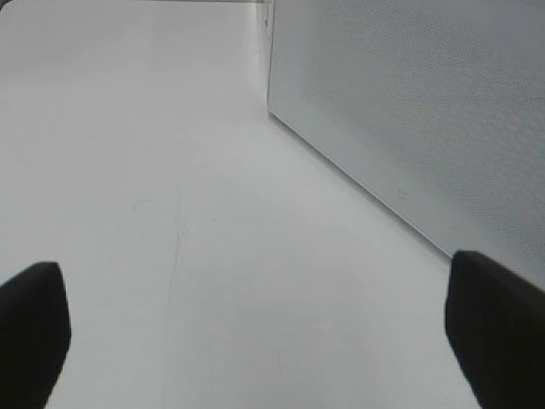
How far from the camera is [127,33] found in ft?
2.045

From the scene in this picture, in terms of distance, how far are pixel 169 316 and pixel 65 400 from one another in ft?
0.287

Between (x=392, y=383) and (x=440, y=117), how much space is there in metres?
0.191

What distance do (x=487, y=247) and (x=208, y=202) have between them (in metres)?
0.234

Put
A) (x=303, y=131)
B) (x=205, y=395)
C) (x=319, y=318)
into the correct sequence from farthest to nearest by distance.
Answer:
(x=303, y=131)
(x=319, y=318)
(x=205, y=395)

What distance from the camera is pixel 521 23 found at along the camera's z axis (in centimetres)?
28.8

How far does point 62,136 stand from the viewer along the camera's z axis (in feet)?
1.677

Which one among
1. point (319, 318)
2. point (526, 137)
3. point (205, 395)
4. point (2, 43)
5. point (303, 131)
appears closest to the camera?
point (526, 137)

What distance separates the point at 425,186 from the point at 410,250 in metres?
0.062

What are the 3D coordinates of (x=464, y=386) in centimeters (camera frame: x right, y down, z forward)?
(13.5, 12.7, 37.9)

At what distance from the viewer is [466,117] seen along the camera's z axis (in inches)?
13.78

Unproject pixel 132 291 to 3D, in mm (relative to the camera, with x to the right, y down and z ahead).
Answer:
(-110, 68, 412)

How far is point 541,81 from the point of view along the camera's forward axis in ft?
0.971

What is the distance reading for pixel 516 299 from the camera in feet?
0.318

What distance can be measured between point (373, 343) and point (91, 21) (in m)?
0.513

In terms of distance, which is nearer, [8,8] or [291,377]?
[291,377]

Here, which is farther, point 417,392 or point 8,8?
point 8,8

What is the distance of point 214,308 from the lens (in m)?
0.406

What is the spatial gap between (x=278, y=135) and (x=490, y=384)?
434 millimetres

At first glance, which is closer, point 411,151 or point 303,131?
point 411,151

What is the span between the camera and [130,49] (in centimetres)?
60.4

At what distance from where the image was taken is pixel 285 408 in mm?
364

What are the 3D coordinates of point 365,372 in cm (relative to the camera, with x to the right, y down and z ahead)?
(6.6, 11.9, 38.1)
